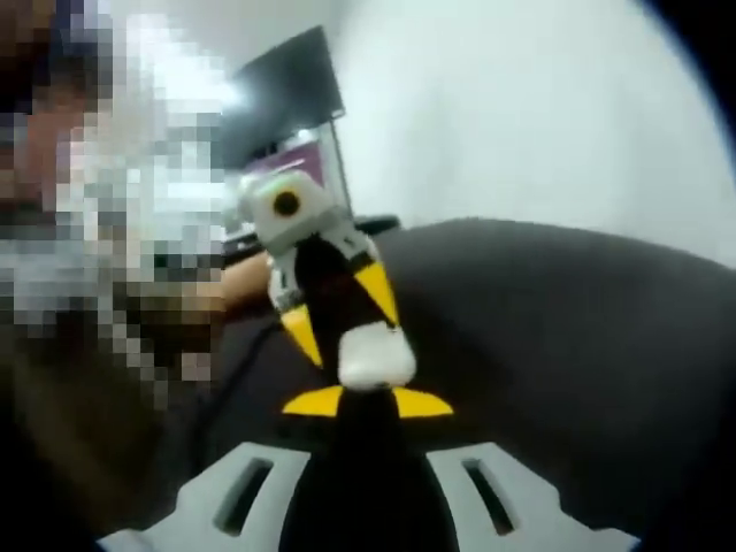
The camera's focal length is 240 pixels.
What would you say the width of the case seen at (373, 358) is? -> Probably around 0.042 metres.
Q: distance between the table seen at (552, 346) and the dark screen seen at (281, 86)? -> Straight line: 0.905 metres.
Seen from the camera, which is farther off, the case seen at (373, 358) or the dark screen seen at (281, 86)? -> The dark screen.
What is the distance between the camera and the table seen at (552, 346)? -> Maybe 0.121 metres.
